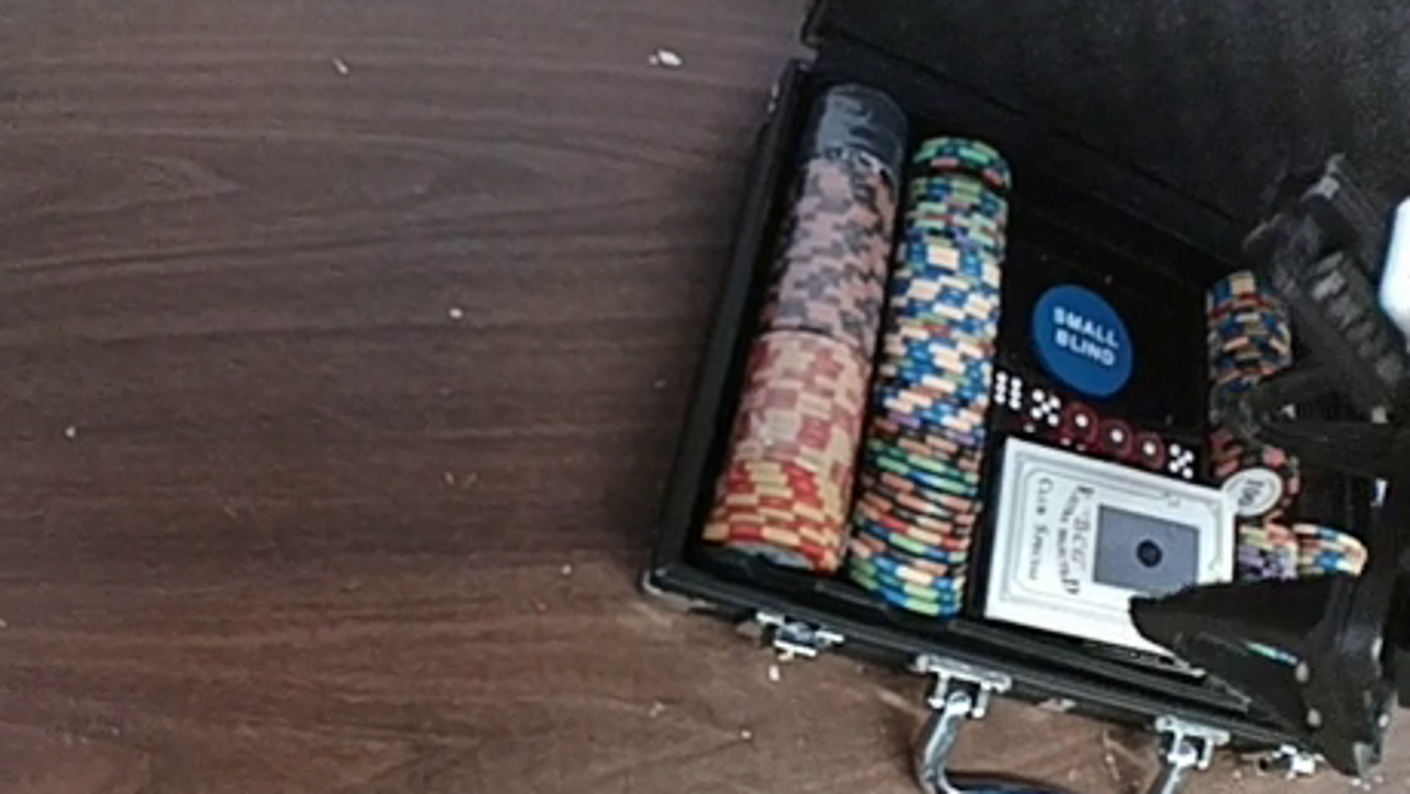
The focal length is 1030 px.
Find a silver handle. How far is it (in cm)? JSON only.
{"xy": [1187, 743], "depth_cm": 31.7}
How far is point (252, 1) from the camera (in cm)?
35.0
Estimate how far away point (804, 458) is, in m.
0.29
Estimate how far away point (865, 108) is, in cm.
35.7
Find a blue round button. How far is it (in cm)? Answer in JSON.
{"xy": [1086, 351], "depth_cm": 38.7}
